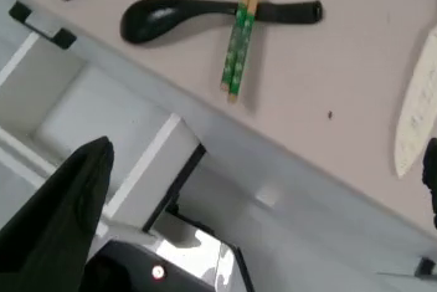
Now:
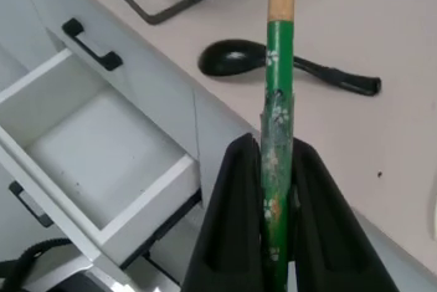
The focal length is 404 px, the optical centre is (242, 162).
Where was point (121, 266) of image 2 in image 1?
[143, 229]
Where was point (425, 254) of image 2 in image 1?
[387, 194]
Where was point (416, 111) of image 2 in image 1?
[369, 29]
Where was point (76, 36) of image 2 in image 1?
[25, 21]
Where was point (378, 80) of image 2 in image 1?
[317, 3]
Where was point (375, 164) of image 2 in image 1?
[326, 104]
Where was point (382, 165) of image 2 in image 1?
[334, 104]
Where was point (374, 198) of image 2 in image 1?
[326, 142]
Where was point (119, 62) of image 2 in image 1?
[72, 38]
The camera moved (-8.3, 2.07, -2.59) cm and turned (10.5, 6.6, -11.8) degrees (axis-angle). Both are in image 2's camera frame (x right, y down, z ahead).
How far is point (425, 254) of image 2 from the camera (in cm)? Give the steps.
In image 1: (387, 194)
Lens distortion: small
With the camera's turn undone = (387, 194) rotated by (-10.5, -6.6, 11.8) degrees = (324, 293)
Shift in x = 324 - 425 = -101 px
Pixels from centre = 324 - 242 = 82 px
Depth = (focal length * move right - pixels from centre * move ahead) / shift = (404 * (-8.3) - 82 * (-2.59)) / (-101) = (-3353.2 - (-212.38)) / (-101) = -3140.82 / (-101) = 31.1 cm
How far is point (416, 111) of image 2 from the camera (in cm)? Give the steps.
In image 1: (369, 29)
Lens distortion: small
With the camera's turn undone = (369, 29) rotated by (-10.5, -6.6, 11.8) degrees = (331, 131)
Shift in x = 331 - 416 = -85 px
Pixels from centre = 331 - 242 = 89 px
Depth = (focal length * move right - pixels from centre * move ahead) / shift = (404 * (-8.3) - 89 * (-2.59)) / (-85) = (-3353.2 - (-230.51)) / (-85) = -3122.69 / (-85) = 36.7 cm
